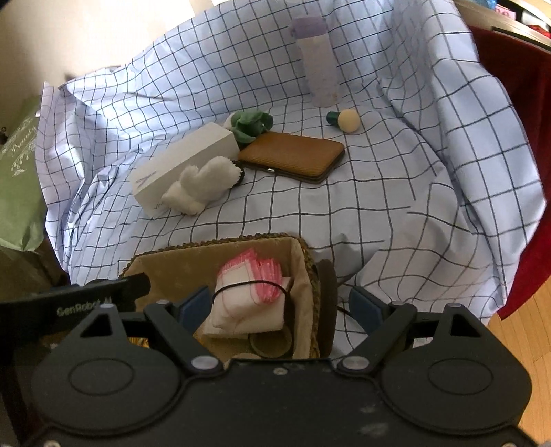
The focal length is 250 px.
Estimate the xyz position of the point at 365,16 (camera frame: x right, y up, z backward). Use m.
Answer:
(0.165, 0.417, -0.361)

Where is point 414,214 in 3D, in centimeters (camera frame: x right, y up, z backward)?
(13.1, 1.2, -23.2)

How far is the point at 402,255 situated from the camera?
0.799ft

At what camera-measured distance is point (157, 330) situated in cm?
6.9

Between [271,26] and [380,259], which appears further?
[271,26]

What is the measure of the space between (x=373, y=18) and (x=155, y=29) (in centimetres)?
50.4

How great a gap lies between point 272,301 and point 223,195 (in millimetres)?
183

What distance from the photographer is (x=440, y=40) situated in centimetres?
19.5

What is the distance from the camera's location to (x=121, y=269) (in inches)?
12.60

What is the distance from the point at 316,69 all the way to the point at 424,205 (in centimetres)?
32.6

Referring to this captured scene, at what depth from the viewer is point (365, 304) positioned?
10.4 cm

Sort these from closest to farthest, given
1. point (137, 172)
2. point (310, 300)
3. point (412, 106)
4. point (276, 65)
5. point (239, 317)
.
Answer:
point (310, 300)
point (239, 317)
point (412, 106)
point (137, 172)
point (276, 65)

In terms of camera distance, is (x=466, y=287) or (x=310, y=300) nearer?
(x=310, y=300)

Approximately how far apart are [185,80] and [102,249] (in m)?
0.403

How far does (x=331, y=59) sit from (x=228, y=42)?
22.6cm

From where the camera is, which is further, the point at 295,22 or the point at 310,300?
the point at 295,22

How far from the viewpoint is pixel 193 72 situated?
478mm

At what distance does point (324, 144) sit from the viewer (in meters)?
0.338

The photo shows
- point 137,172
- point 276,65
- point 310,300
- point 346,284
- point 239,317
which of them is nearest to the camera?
point 310,300

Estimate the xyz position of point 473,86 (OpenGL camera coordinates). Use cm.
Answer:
(19.7, 14.5, -18.0)

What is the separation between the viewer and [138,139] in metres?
0.556

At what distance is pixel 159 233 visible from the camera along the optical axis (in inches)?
13.54

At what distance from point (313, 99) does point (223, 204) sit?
0.955 ft
